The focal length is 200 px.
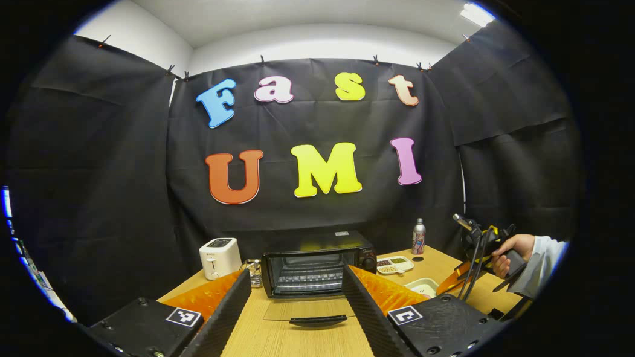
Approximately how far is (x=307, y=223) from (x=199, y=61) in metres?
1.807

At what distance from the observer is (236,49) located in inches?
48.72

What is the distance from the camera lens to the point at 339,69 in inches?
42.24

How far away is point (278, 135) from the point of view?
97.0 centimetres

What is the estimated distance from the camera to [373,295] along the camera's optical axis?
93 millimetres

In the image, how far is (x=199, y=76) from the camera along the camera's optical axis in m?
0.931

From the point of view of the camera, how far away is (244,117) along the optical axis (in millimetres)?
952

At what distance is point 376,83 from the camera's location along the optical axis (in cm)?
106.2

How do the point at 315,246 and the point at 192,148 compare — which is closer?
the point at 315,246

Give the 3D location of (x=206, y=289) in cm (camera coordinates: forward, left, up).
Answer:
(8.8, 6.9, -8.0)

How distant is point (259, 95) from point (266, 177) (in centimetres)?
55.5

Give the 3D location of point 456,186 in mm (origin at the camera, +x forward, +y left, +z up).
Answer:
(900, -804, -38)

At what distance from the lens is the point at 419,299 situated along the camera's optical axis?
0.257 feet

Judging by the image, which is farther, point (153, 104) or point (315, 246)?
point (153, 104)

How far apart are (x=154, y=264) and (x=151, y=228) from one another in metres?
0.210

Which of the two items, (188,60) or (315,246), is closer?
(315,246)

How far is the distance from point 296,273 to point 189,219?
0.678 m

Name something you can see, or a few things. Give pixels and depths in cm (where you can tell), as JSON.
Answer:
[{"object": "oven", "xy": [315, 263], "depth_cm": 67.0}, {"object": "lowered glass door", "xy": [306, 313]}, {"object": "small jar", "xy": [255, 272], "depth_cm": 59.3}]
